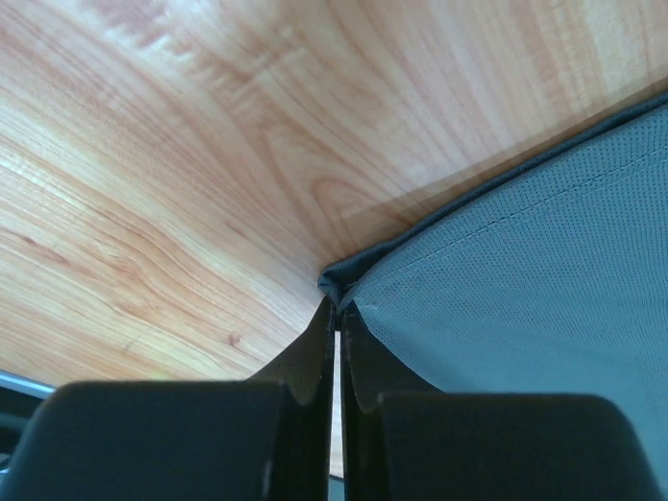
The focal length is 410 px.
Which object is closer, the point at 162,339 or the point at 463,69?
the point at 463,69

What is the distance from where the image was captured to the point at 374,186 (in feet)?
0.37

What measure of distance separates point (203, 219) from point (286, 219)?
24 millimetres

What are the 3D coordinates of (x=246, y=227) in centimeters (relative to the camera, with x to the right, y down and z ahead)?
(-2.8, -0.8, 12.1)

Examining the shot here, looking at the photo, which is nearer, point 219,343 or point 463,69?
point 463,69

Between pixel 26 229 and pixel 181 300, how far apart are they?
50 millimetres

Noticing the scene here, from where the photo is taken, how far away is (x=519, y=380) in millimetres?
196

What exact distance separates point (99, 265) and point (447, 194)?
0.363 ft

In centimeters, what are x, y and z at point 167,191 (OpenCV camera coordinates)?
(-4.7, -1.7, 11.0)

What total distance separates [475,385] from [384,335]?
0.07m

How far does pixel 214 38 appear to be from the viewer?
0.08 metres

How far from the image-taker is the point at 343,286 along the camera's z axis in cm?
14.1

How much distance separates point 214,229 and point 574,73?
10.2 cm

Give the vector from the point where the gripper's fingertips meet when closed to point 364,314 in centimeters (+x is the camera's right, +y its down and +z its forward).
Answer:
(1.0, 0.2, -0.2)

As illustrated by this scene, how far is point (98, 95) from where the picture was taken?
0.295 ft

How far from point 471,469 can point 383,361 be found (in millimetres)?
60

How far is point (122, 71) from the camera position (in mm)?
87

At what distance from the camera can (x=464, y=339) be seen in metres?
0.17

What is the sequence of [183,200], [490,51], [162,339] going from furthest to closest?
[162,339], [183,200], [490,51]

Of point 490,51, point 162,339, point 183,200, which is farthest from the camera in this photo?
point 162,339

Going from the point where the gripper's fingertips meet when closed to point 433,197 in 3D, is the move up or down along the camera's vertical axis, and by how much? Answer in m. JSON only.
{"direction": "up", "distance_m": 0.036}

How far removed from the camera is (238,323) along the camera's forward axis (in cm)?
15.6

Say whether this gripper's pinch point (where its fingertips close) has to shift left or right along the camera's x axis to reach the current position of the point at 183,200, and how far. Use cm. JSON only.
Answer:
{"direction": "left", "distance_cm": 4.3}

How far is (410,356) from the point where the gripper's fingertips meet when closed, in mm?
43

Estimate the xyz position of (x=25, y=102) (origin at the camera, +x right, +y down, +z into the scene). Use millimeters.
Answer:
(-71, -34, 90)

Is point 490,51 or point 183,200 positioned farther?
point 183,200

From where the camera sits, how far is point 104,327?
0.15m
